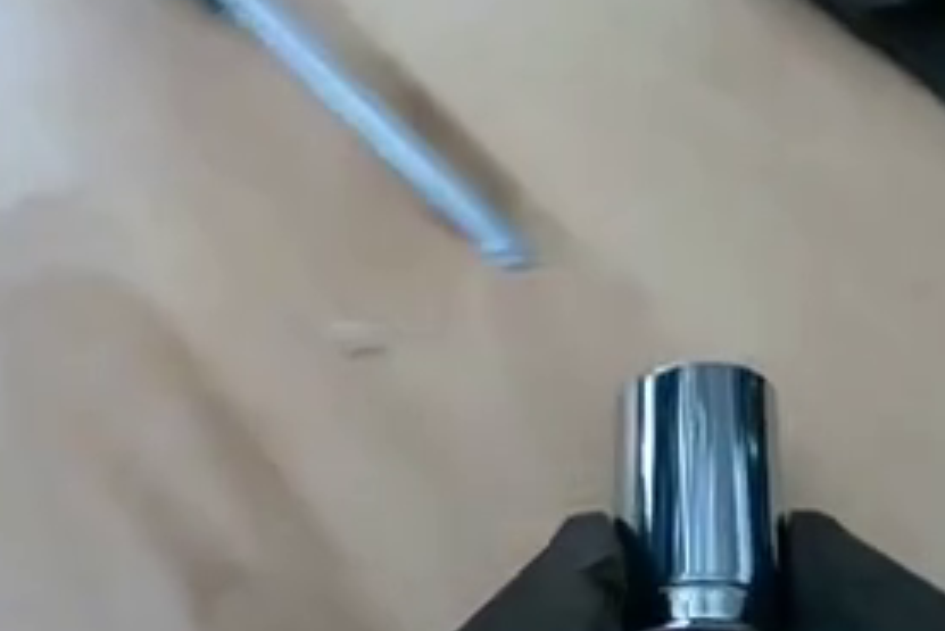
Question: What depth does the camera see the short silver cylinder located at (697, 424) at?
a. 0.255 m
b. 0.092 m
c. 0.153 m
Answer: b.

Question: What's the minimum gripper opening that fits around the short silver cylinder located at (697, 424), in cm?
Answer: 1.3 cm.

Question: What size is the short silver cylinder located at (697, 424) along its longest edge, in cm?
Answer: 2.2 cm.

